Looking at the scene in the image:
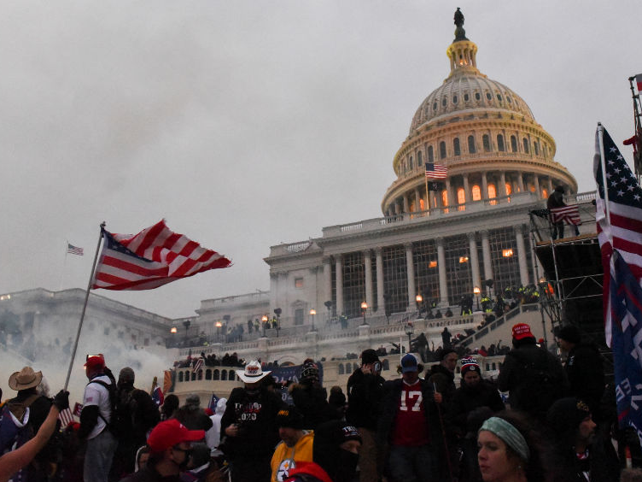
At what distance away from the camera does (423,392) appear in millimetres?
8072

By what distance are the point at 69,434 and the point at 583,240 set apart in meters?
17.4

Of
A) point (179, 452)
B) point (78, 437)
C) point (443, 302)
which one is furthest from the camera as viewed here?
point (443, 302)

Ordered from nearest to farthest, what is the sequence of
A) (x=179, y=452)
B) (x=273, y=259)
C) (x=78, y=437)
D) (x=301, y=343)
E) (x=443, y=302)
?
(x=179, y=452), (x=78, y=437), (x=301, y=343), (x=443, y=302), (x=273, y=259)

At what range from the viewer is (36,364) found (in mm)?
42276

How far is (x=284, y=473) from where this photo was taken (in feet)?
20.6

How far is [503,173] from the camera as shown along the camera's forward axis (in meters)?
78.7

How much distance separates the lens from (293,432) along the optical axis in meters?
6.61

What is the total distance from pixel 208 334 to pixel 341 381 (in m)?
44.3

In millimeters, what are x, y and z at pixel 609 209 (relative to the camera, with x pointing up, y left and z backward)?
(357, -3305, -7406)

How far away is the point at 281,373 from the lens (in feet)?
77.2

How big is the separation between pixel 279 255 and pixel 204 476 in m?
64.5

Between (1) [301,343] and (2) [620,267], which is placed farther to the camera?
(1) [301,343]

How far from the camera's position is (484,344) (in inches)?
1355

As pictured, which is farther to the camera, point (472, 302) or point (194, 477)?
point (472, 302)

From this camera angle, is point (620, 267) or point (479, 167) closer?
point (620, 267)

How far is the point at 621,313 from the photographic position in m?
6.26

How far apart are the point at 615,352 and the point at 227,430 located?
4473 millimetres

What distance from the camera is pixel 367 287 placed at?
63609 mm

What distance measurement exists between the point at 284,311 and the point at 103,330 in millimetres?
19517

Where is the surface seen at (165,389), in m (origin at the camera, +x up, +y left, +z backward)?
(-6.10, 6.40, -27.53)

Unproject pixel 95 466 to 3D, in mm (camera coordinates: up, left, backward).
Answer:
(-2783, 2788, -8312)

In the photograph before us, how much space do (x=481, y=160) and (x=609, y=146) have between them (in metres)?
72.9
